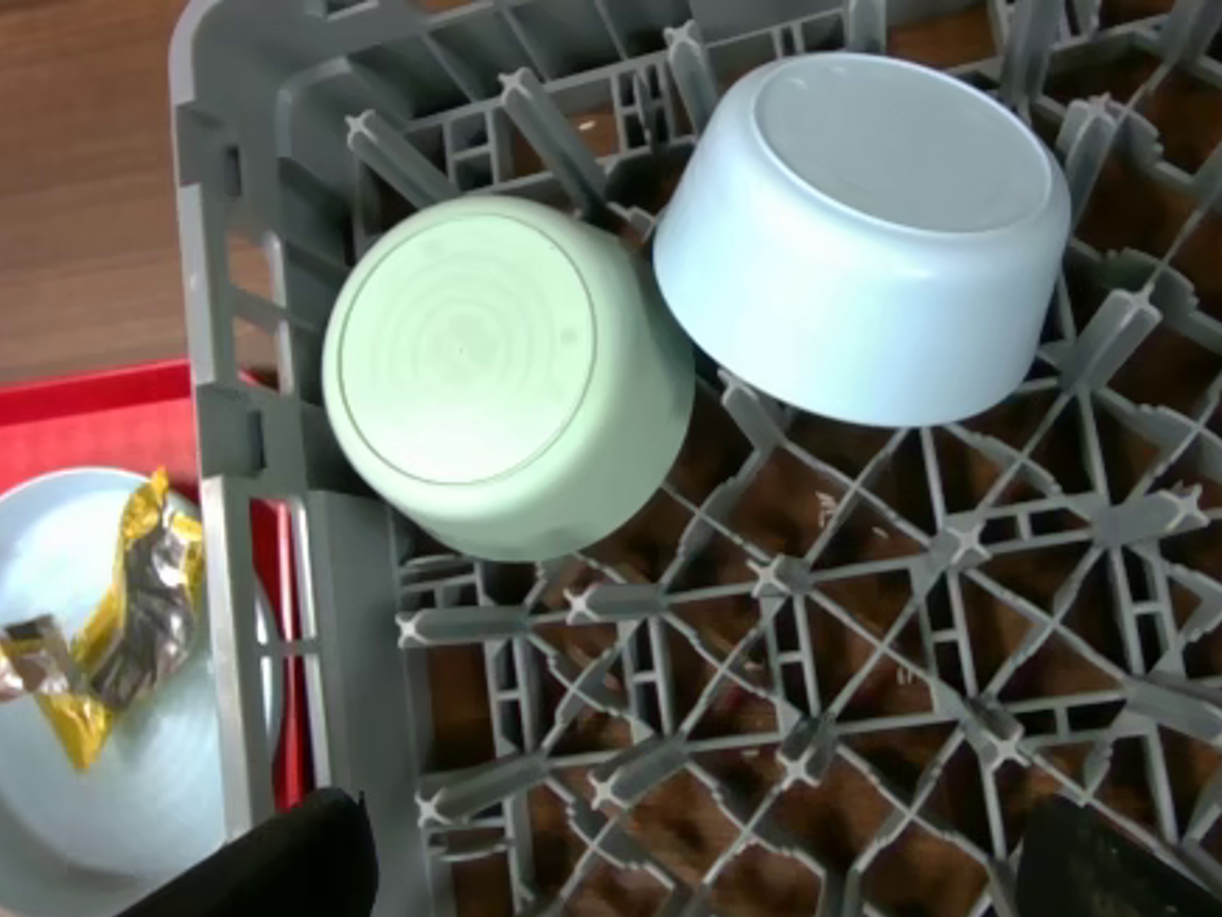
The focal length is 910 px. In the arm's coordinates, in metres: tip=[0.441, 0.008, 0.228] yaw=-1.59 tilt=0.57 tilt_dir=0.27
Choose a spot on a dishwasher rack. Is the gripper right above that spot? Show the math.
Dishwasher rack: at (1144, 562)
Going straight down, the gripper lands at: (807, 681)
Gap right in the picture ≈ 0.109 m
Gap up in the picture ≈ 0.040 m
Picture right, in the arm's axes = (cos(yaw), sin(yaw)) = (cos(-1.59), sin(-1.59)) = (-0.019, -1.000)
Picture up, in the arm's axes = (-sin(yaw), cos(yaw)) = (1.000, -0.019)
Move = gap right × picture right + gap up × picture up = 0.109 × (-0.019, -1.000) + 0.040 × (1.000, -0.019) = (0.038, -0.110) m
New position = tip + move = (0.441, 0.008) + (0.038, -0.110) = (0.479, -0.102) m
Length of the move = √(0.038² + (-0.110)²) = 0.116 m
Lined up (within 0.02 m)? 0.116 ≥ 0.02, so no
